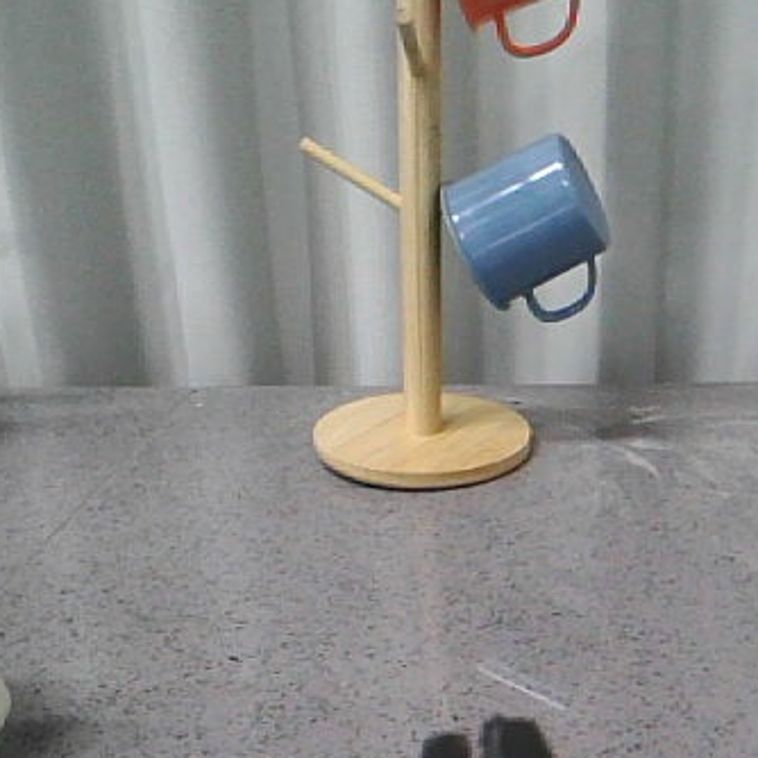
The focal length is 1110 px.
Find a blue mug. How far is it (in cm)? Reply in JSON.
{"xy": [527, 219], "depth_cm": 55.0}
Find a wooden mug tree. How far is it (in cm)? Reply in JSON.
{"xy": [416, 439], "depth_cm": 63.3}
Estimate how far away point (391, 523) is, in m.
0.559
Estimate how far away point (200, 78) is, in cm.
70.0
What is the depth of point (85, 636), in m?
0.464
